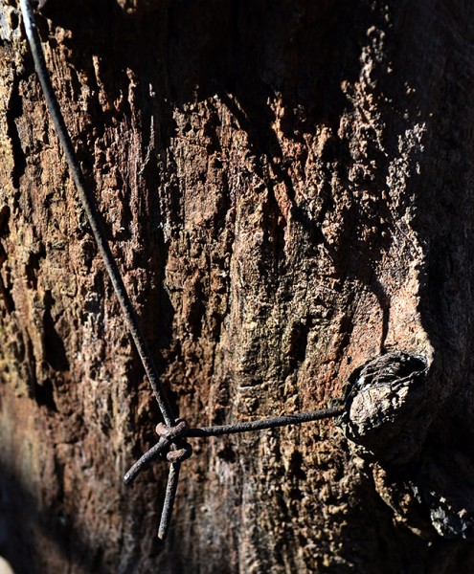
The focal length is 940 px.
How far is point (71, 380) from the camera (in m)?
0.409
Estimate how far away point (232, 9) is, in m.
0.327
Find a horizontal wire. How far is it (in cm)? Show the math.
Pixel: (264, 424)
Endpoints: (182, 435), (343, 410)
Size in pixels = √((343 − 182)² + (435 − 410)²) = 163 px
Physical size ≈ 6.0 cm
Depth = focal length × physical size ÷ size in pixels = 940 × 6.0 ÷ 163 = 34.6 cm
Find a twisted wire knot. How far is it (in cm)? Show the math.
Pixel: (164, 448)
Endpoints: (124, 480), (188, 428)
Size in pixels = √((188 − 124)² + (480 − 428)²) = 82 px
Physical size ≈ 3.0 cm
Depth = focal length × physical size ÷ size in pixels = 940 × 3.0 ÷ 82 = 34.4 cm
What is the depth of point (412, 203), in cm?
35.1
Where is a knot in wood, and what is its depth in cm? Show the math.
Pixel: (387, 406)
Endpoints: (377, 459), (396, 351)
Size in pixels = √((396 − 377)² + (459 − 351)²) = 110 px
Physical size ≈ 4.0 cm
Depth = focal length × physical size ÷ size in pixels = 940 × 4.0 ÷ 110 = 34.2 cm
